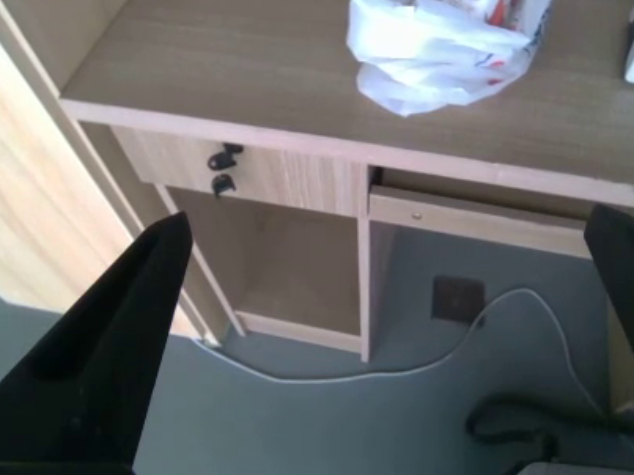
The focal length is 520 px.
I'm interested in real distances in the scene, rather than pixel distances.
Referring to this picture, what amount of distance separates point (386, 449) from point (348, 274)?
354 millimetres

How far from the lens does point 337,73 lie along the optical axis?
549 mm

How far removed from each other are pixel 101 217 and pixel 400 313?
68.1cm

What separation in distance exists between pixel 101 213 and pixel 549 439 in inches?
35.81

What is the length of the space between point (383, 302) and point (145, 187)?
635mm

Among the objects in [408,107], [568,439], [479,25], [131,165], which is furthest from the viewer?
[568,439]

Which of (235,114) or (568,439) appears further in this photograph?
(568,439)

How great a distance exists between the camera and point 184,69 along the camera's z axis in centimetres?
56.5

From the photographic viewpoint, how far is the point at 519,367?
1.083m

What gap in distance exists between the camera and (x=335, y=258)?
110.3cm

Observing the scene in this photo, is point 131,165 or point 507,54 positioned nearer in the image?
point 507,54

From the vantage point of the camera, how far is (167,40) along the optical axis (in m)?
0.593

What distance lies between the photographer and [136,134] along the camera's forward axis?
588 mm

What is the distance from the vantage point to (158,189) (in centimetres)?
71.0

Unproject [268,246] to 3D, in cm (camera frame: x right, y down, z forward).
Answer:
(-10.2, 2.1, 112.7)

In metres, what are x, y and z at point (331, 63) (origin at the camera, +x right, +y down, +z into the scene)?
(0.016, -0.183, 0.557)

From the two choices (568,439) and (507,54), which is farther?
(568,439)

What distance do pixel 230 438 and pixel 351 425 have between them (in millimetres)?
245

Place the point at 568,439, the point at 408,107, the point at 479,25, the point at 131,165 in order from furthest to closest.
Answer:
the point at 568,439
the point at 131,165
the point at 408,107
the point at 479,25

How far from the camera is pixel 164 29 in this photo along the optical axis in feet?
1.984

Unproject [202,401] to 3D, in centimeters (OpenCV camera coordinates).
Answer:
(-23.7, 34.4, 109.4)

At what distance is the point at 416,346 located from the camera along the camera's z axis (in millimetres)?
1123

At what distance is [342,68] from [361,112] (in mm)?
68
